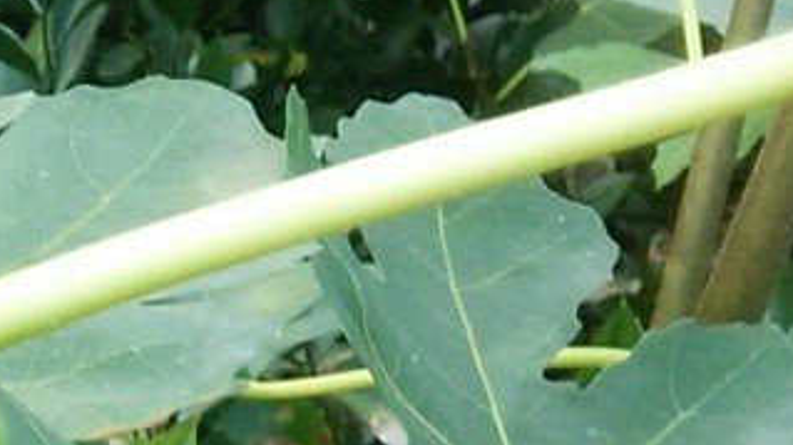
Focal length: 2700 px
hey which is further back, the surface at (x=433, y=311) or the surface at (x=655, y=110) Answer: the surface at (x=433, y=311)
Tell me the distance between the camera and the leaf petiole @ (x=369, y=379). No need to be exact. Spell it out. Answer: forty centimetres
How far apart are the leaf petiole @ (x=369, y=379) and the surface at (x=655, y=110) in real space, point to point? No need to be exact. Spell it out. Answer: eighteen centimetres
If you stretched a string from the surface at (x=674, y=413) straight to the surface at (x=433, y=311), how long would it be? No need to be exact. Spell it out. Answer: four centimetres
